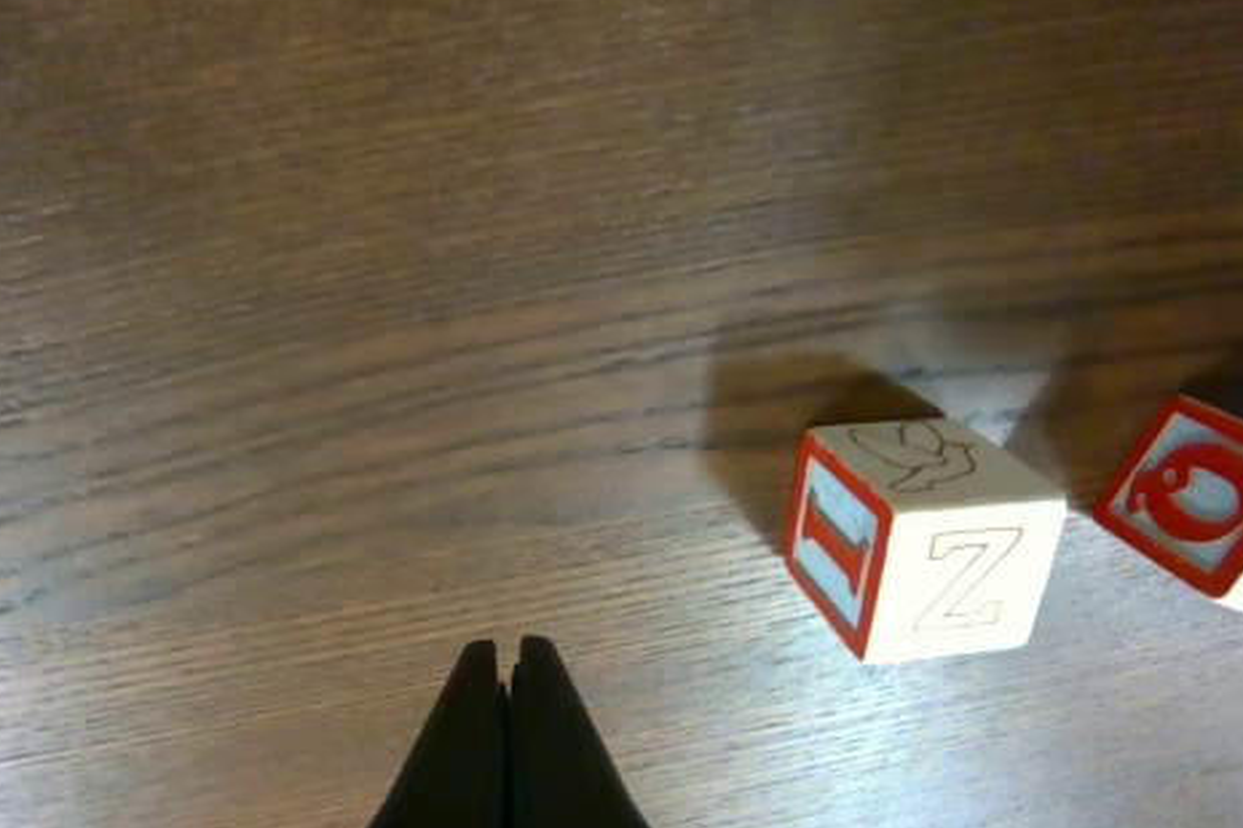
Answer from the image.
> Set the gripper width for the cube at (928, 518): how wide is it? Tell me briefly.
4.3 cm, roughly.
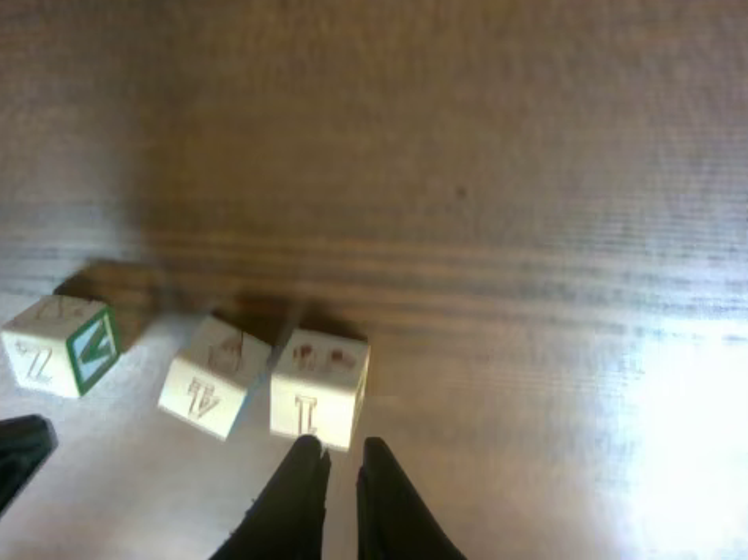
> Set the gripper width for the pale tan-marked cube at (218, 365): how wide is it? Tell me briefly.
2.9 cm, roughly.
